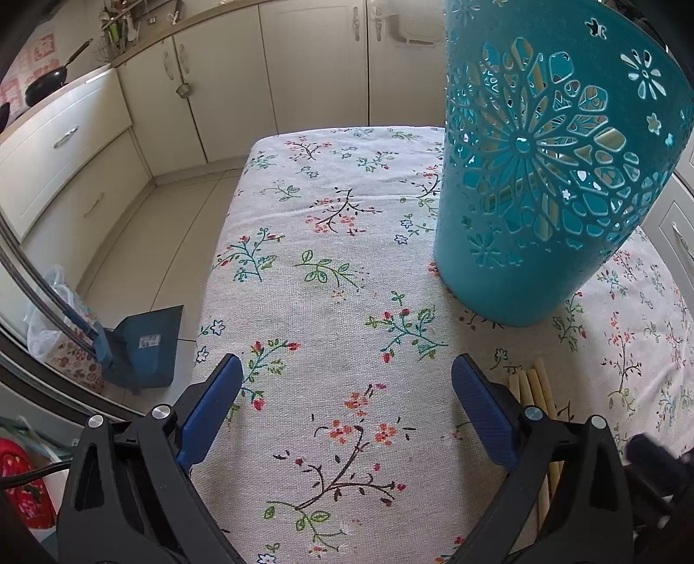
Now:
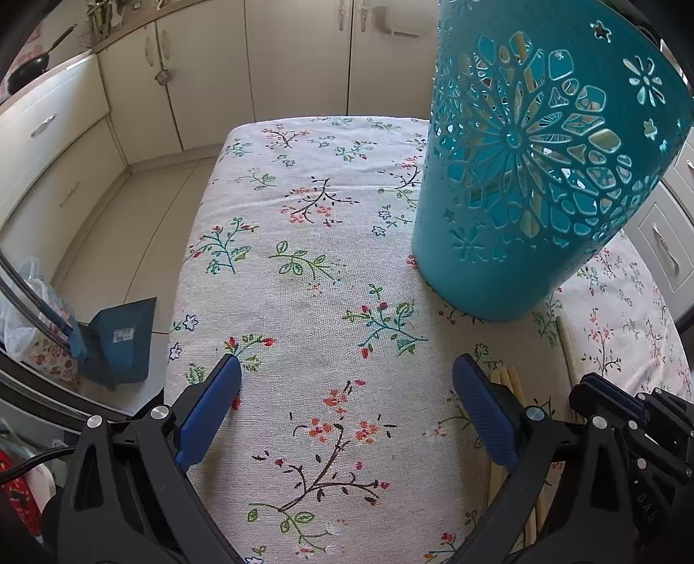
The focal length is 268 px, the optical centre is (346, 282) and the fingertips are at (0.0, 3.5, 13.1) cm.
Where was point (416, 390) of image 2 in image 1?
[434, 393]
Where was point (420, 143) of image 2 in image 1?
[440, 151]
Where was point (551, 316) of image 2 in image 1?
[571, 321]
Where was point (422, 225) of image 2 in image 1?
[441, 232]
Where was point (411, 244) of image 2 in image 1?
[433, 252]
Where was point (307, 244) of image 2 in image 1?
[332, 253]
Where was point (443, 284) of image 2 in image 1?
[463, 290]
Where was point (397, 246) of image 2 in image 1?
[418, 253]
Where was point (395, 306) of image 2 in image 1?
[416, 312]
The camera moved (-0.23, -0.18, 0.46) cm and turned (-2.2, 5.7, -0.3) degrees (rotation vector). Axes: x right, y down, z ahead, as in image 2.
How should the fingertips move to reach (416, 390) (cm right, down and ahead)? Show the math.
In image 1: (434, 393)
Lens distortion: too large to triangulate
Estimated depth ≈ 11.5 cm
Right of the camera ≈ 3.3 cm
Down from the camera ≈ 5.1 cm
From the fingertips = (right, down, depth) − fingertips = (3.3, 5.1, 11.5) − (0.0, 3.5, 13.1) = (3.3, 1.6, -1.6) cm
Would the fingertips close on that exact spot? maybe
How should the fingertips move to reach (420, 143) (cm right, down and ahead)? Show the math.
In image 1: (440, 151)
Lens distortion: too large to triangulate
Estimated depth ≈ 25.7 cm
Right of the camera ≈ 8.1 cm
Down from the camera ≈ -15.2 cm
From the fingertips = (right, down, depth) − fingertips = (8.1, -15.2, 25.7) − (0.0, 3.5, 13.1) = (8.1, -18.7, 12.6) cm
Would the fingertips close on that exact spot? no
